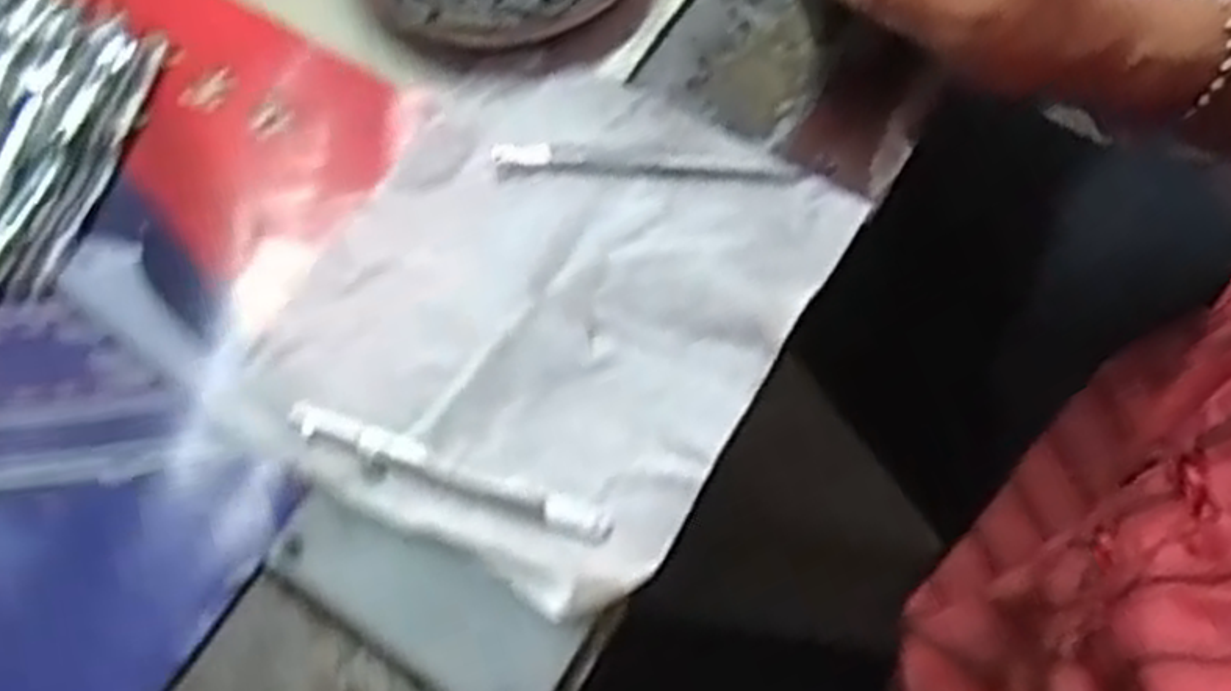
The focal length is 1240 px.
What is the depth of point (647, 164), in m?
0.414
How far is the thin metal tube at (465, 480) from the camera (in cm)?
37.9
